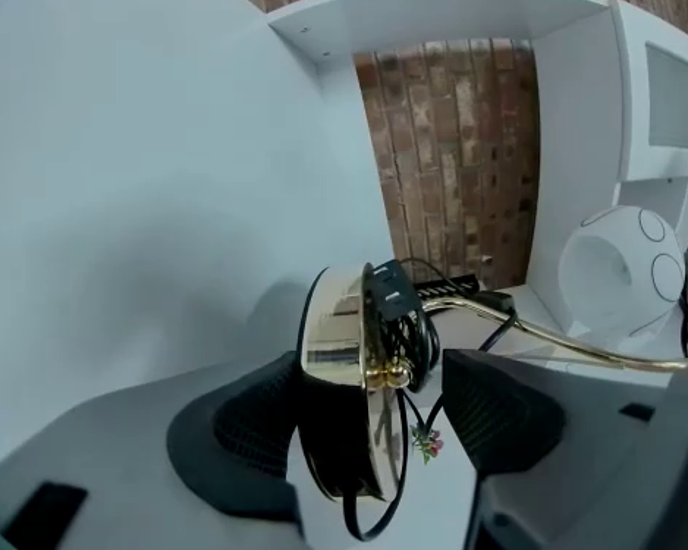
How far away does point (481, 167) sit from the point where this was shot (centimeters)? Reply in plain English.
The distance between the lens and point (481, 167) is 48.7 cm.

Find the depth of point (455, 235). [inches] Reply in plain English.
The camera sees point (455, 235) at a depth of 24.7 in.

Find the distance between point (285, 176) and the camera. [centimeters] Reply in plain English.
The range from the camera to point (285, 176) is 26.0 cm.

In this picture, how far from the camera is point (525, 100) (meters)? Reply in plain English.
From the lens, point (525, 100) is about 0.346 m away.

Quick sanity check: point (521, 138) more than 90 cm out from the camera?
No.

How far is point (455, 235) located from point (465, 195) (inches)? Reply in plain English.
The distance separating point (455, 235) and point (465, 195) is roughly 5.2 in.

